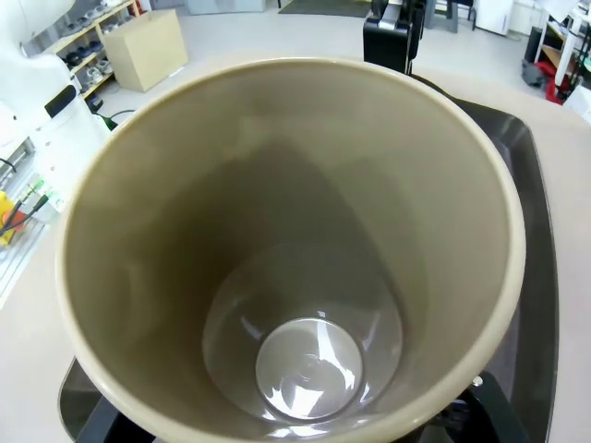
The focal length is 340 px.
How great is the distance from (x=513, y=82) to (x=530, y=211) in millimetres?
2408

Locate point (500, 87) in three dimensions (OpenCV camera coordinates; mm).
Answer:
(266, -190, 361)

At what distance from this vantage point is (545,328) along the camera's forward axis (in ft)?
0.541

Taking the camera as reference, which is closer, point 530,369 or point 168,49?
point 530,369

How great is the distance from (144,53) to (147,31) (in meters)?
0.165

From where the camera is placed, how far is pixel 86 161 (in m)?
0.447

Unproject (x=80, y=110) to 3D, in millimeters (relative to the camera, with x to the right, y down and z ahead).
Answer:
(-339, -185, 417)

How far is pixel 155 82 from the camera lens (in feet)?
7.395

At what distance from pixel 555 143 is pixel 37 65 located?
2.146 feet

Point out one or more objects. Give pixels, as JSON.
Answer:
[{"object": "cup", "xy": [296, 257]}]

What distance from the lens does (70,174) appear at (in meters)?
0.437

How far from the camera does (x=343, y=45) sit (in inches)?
90.23

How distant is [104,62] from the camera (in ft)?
7.677

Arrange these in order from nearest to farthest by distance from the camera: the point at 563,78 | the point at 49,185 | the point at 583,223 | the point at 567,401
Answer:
the point at 567,401
the point at 583,223
the point at 49,185
the point at 563,78

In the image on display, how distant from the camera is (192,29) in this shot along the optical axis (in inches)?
116.03

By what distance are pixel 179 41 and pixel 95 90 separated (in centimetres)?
95.2

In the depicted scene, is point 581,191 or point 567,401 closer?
point 567,401

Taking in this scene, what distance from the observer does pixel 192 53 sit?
2523 mm
